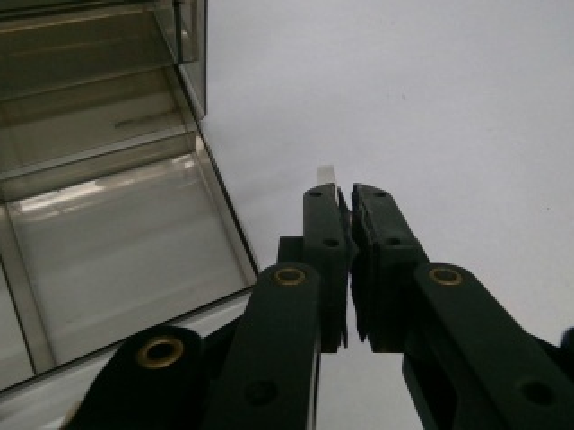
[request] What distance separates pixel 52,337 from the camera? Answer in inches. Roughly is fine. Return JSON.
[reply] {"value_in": 6}
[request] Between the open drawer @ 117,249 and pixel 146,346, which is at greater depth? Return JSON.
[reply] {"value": "open drawer @ 117,249"}
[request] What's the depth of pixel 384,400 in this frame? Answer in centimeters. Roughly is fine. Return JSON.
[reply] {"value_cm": 16}
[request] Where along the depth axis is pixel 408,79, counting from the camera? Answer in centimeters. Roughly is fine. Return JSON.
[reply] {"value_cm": 21}
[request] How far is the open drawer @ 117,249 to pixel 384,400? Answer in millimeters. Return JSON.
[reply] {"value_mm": 123}
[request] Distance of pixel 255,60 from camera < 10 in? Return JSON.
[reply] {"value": true}
